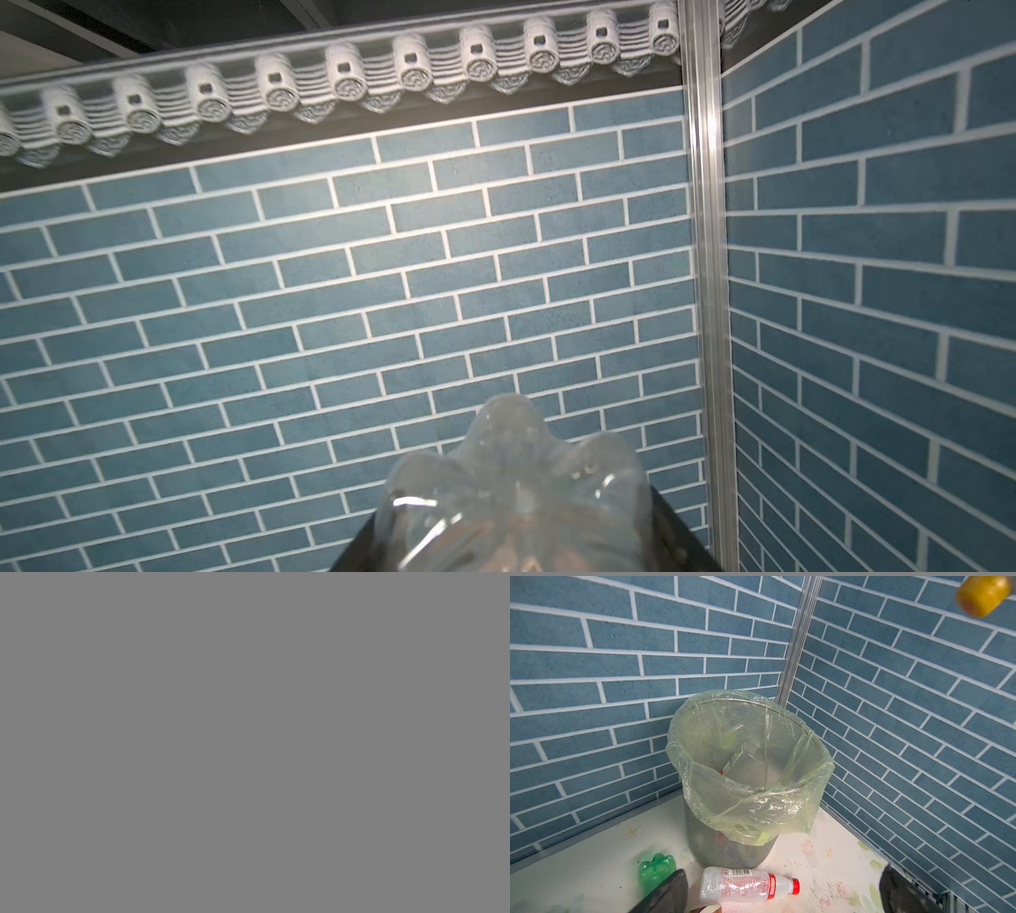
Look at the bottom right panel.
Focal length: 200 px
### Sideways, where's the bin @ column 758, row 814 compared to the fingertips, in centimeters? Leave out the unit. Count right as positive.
-3

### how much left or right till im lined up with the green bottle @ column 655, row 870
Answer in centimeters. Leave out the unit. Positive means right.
-23

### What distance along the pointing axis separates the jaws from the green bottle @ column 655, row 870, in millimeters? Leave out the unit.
183

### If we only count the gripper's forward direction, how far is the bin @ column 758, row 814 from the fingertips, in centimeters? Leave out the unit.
12

